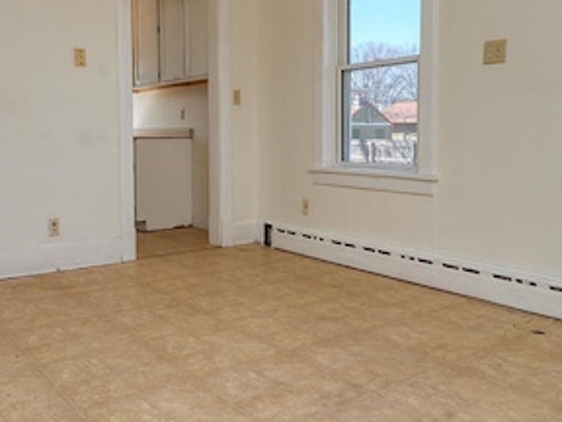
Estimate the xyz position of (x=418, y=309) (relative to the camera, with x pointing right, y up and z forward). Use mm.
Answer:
(707, -512, 3201)

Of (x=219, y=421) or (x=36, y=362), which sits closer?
(x=219, y=421)

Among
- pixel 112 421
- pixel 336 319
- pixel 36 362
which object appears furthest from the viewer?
pixel 336 319

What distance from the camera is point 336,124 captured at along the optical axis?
431 centimetres

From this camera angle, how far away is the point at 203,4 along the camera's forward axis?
5.14 meters

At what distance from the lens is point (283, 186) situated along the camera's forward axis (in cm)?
468

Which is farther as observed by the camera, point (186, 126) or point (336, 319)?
point (186, 126)

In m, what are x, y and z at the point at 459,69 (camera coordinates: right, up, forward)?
(1.01, 0.82, 3.42)

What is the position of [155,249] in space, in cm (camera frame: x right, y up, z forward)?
(-104, -30, 464)

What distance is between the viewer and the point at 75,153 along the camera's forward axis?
3888 millimetres

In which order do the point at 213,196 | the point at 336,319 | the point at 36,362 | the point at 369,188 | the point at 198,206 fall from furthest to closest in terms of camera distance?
the point at 198,206 > the point at 213,196 > the point at 369,188 > the point at 336,319 > the point at 36,362

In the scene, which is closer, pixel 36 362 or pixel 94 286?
pixel 36 362

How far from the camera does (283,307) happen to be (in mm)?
3185

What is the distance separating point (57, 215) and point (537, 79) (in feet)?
9.93

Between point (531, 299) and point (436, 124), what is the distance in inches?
43.8

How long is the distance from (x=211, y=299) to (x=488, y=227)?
1.59m

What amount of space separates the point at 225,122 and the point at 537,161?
2393 mm

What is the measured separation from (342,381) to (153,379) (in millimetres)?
725

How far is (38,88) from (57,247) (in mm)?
1079

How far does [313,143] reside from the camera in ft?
14.4

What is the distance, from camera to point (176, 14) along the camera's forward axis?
5466 millimetres

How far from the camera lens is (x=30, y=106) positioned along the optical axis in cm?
365

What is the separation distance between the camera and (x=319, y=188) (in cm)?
438
